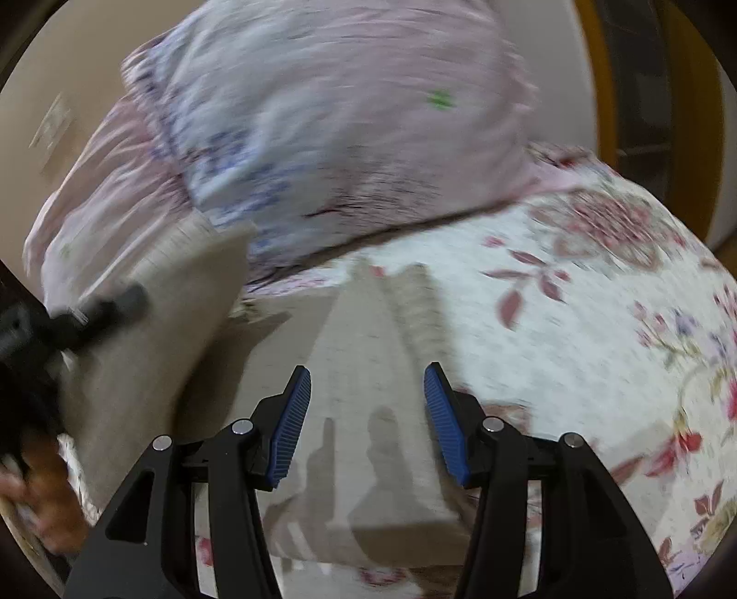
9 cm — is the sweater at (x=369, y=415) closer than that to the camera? no
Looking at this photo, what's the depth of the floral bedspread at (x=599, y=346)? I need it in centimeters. 13.6 cm.
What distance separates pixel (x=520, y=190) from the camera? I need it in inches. 10.6 in.
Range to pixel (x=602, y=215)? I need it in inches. About 8.1 in.
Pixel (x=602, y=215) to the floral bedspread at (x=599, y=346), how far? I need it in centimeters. Estimated: 16.2 cm.
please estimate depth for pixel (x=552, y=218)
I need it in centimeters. 22.7 cm, roughly.
